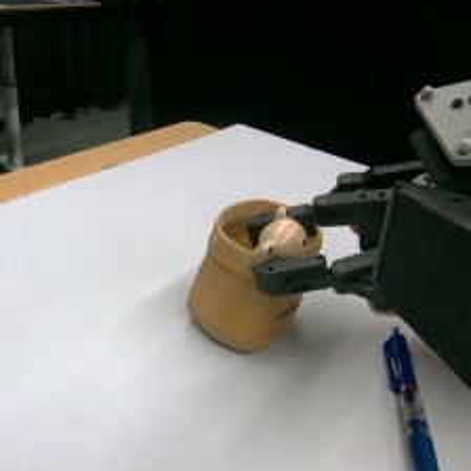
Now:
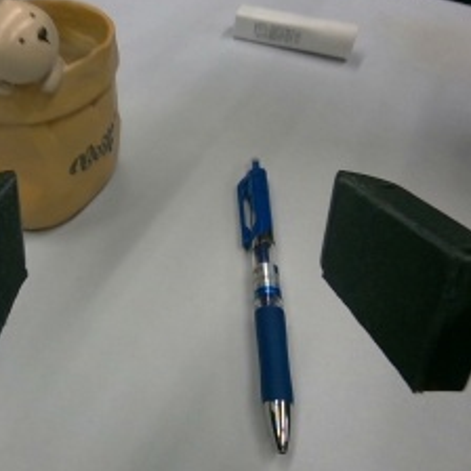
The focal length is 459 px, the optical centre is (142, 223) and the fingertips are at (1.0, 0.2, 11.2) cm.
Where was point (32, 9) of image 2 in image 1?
[299, 226]
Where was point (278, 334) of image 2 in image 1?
[431, 456]
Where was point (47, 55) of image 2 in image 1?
[300, 253]
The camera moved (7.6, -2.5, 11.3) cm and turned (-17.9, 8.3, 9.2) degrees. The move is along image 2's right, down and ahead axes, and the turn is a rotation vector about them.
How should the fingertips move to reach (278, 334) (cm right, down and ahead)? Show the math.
Match in image 1: (431, 456)
Lens distortion: small
Without the rotation = (431, 456) rotated by (17.9, -8.3, -9.2) degrees = (344, 251)
Parallax in y = 251 - 334 = -83 px
Pixels from centre = 251 - 223 = 28 px
Depth = (focal length · move down - pixels from centre · move ahead) / parallax = (459 · (-2.5) - 28 · 11.3) / (-83) = (-1147.5 - 316.4) / (-83) = -1463.9 / (-83) = 17.6 cm
Right of the camera = (x - centre x) · depth / focal length = (278 - 142) · 17.6 / 459 = 5.2 cm
Down from the camera = (y - centre y) · depth / focal length = (334 - 223) · 17.6 / 459 = 4.3 cm
From the fingertips = (right, down, depth) - fingertips = (5.2, 4.3, 17.6) - (1.0, 0.2, 11.2) = (4.2, 4.1, 6.4) cm
Would closing now pinch that exact spot? no
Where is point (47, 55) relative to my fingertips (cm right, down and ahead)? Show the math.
Match in image 1: (300, 253)
Lens distortion: small
Without the rotation = (300, 253) rotated by (17.9, -8.3, -9.2) degrees = (224, 88)
Parallax in x = 224 - 47 = 177 px
Pixels from centre = 224 - 142 = 82 px
Depth = (focal length · move right - pixels from centre · move ahead) / parallax = (459 · 7.6 - 82 · 11.3) / 177 = (3488.4 - 926.6) / 177 = 2561.8 / 177 = 14.5 cm
Right of the camera = (x - centre x) · depth / focal length = (47 - 142) · 14.5 / 459 = -3.0 cm
Down from the camera = (y - centre y) · depth / focal length = (55 - 223) · 14.5 / 459 = -5.3 cm
From the fingertips = (right, down, depth) - fingertips = (-3.0, -5.3, 14.5) - (1.0, 0.2, 11.2) = (-4.0, -5.5, 3.3) cm
Would closing now pinch that exact spot? no
